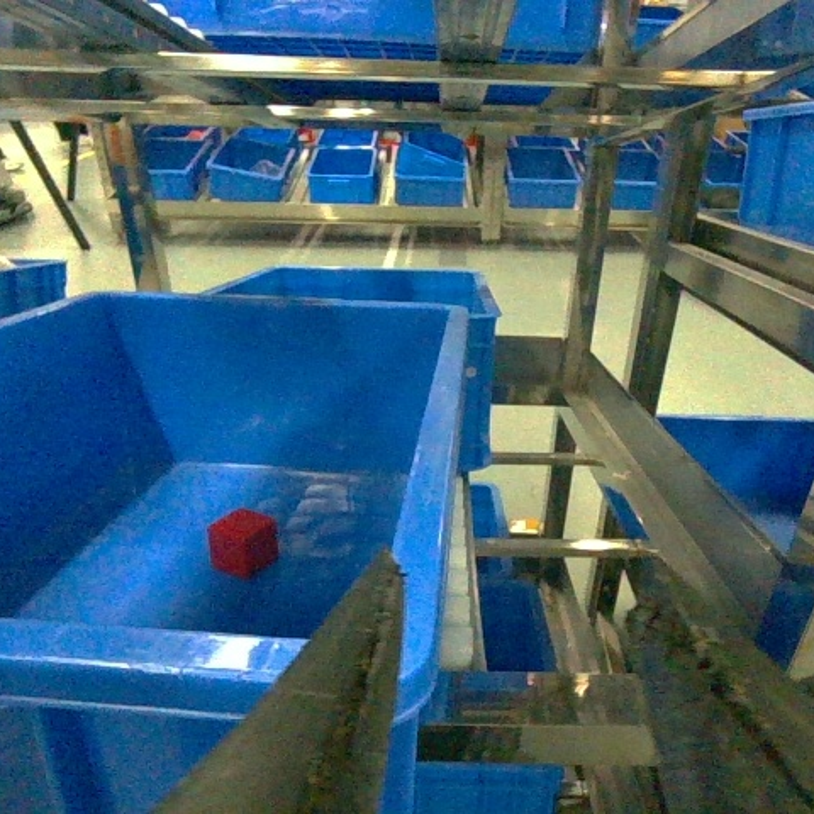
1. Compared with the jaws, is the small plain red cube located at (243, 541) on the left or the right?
Confirmed: left.
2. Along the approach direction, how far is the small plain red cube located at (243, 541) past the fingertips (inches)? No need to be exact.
12 inches ahead.
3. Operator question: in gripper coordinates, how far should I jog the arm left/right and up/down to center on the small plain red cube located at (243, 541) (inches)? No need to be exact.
You'd move 7 inches left and 10 inches down.
